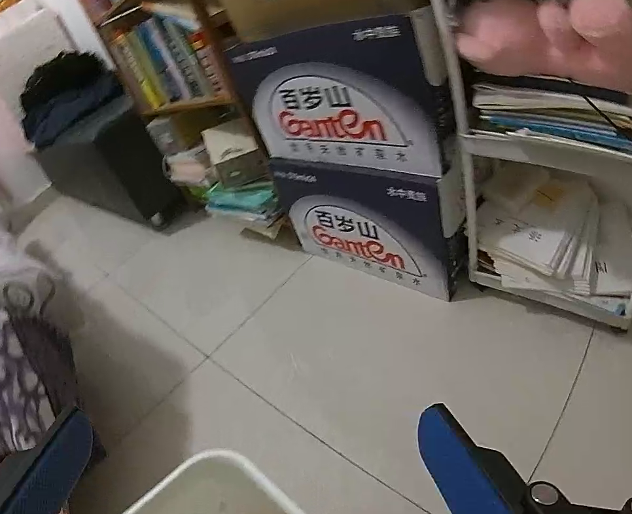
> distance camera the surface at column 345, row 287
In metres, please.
Approximately 0.787 metres.
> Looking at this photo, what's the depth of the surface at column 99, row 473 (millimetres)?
Approximately 579 millimetres.
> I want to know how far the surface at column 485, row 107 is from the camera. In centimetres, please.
Approximately 45.4 centimetres.
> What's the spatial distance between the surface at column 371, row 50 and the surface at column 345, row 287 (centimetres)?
Approximately 45.3 centimetres.
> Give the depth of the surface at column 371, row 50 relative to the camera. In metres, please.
Approximately 0.474 metres.
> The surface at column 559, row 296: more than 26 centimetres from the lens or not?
Yes.
